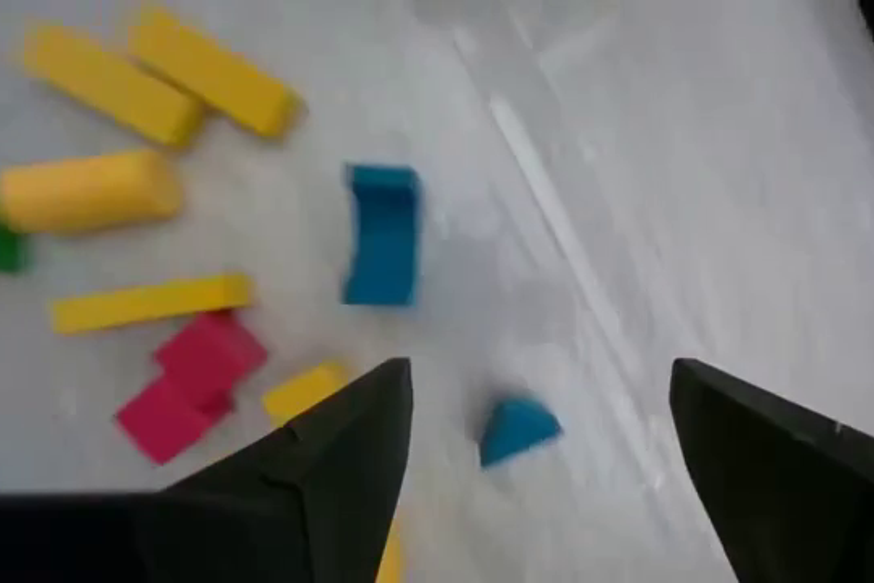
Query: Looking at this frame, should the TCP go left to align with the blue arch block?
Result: yes
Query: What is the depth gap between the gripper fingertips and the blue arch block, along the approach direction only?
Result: 14.3 centimeters
